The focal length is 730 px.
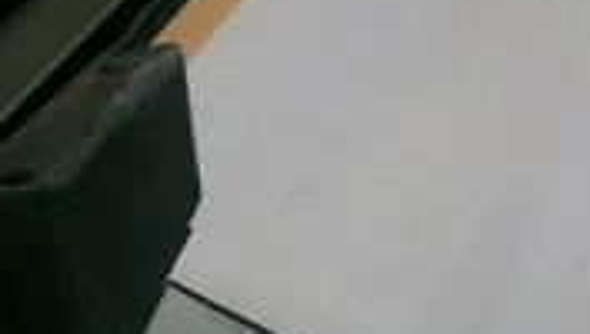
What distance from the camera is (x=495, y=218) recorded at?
0.872 ft

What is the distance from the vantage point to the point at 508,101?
0.30m

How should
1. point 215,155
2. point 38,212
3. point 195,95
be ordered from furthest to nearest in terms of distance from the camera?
point 195,95, point 215,155, point 38,212

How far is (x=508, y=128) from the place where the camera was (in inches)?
11.43

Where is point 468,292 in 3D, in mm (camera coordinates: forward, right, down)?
(251, 61, 44)

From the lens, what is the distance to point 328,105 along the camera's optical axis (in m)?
0.36

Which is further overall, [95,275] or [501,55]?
[501,55]

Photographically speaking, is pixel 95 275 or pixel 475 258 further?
pixel 475 258

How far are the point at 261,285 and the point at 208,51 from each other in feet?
0.65

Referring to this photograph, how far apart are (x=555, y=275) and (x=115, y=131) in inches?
7.42

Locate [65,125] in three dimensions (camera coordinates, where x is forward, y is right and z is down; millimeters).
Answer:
(88, -26, -5)

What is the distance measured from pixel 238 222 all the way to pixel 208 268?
2.5 cm

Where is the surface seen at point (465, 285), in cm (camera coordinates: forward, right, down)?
(25.3, 6.1, 4.2)

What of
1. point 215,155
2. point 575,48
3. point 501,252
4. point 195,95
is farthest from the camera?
point 195,95

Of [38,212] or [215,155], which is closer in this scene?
[38,212]

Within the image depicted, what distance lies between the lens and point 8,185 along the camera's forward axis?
0.260 feet

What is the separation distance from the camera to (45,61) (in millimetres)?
1621

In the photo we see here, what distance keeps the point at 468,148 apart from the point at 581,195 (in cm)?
5.7

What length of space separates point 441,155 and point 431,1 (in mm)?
113

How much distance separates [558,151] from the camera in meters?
0.27

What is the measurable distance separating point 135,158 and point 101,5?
164.2cm

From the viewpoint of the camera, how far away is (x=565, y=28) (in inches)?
12.29

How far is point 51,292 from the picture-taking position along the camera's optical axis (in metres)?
0.08
